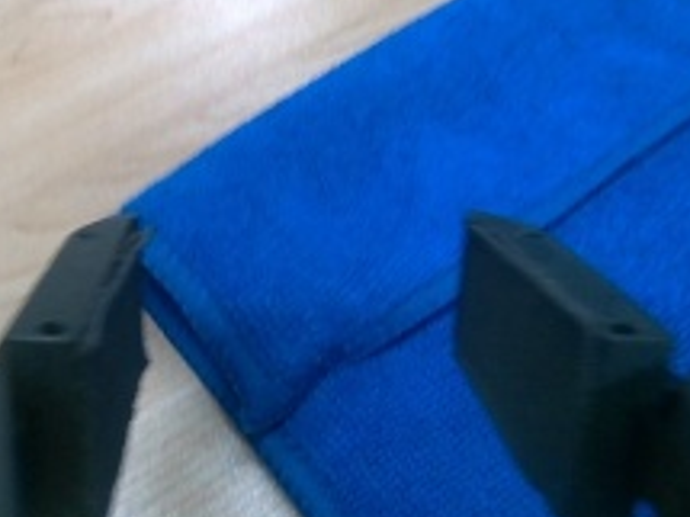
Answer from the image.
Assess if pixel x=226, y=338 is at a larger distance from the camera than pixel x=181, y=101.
Nope
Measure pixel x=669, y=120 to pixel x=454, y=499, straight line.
10.9 centimetres
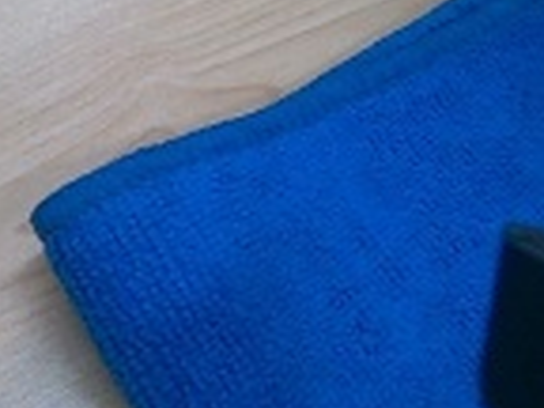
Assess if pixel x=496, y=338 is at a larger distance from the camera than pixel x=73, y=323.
Nope
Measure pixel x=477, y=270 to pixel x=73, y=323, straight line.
7.0 centimetres
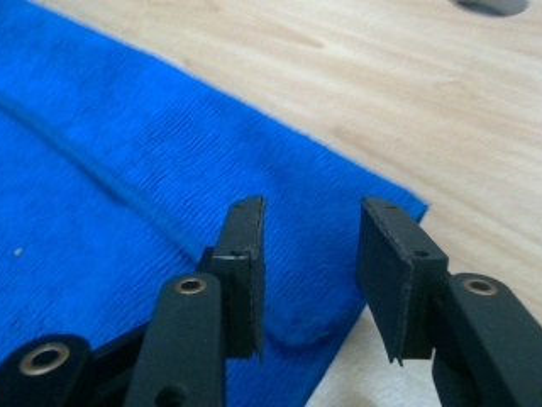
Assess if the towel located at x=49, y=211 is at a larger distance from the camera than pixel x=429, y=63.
Nope
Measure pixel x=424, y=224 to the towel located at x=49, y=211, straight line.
14.5 centimetres
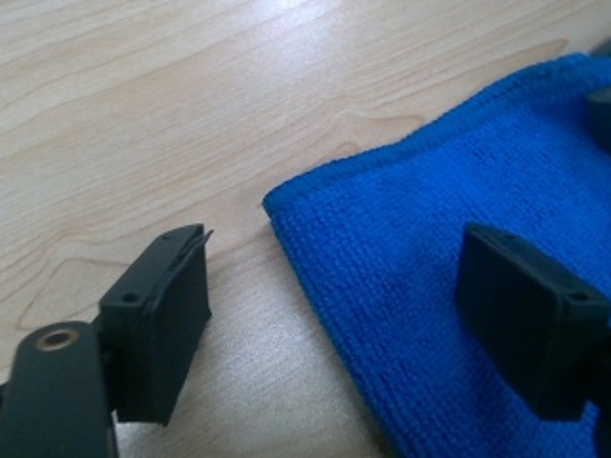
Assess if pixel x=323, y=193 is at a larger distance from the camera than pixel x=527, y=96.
Nope
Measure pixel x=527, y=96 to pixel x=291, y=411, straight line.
11.1 centimetres
